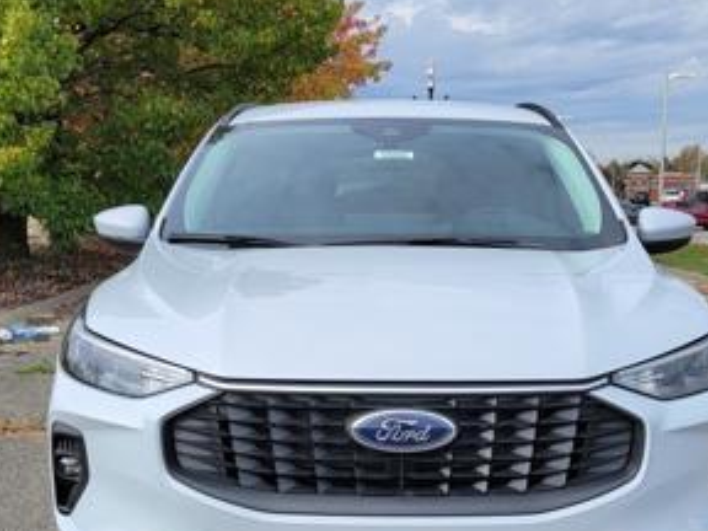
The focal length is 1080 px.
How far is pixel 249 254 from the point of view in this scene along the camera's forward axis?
370cm

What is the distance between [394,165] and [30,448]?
114 inches

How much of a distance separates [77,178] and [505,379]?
12246mm

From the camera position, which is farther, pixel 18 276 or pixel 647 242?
pixel 18 276

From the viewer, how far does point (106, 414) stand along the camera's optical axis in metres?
2.87

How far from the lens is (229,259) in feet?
12.0

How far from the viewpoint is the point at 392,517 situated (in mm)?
2626

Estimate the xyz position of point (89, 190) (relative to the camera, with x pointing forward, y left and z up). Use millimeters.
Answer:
(14371, 3461, 959)

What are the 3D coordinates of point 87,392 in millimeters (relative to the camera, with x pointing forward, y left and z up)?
(2982, 739, -353)

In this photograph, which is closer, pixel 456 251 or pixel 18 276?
pixel 456 251

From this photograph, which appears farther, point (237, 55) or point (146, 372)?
point (237, 55)

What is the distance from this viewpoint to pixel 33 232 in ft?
84.6

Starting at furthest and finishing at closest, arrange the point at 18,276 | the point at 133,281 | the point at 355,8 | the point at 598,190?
the point at 355,8 > the point at 18,276 > the point at 598,190 > the point at 133,281

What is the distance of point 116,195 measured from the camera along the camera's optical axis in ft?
48.6

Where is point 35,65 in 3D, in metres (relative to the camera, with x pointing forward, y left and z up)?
(11.36, 3.25, 2.02)

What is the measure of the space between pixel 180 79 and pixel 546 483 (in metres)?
13.7

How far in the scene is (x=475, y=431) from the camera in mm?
2707

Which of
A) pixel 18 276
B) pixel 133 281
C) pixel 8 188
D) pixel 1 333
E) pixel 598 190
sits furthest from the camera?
pixel 18 276

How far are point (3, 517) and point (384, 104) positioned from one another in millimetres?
2531

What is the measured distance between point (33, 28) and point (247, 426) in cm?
936

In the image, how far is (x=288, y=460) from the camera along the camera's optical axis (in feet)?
8.93

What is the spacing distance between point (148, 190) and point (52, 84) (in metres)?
3.39

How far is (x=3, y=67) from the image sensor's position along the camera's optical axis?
441 inches
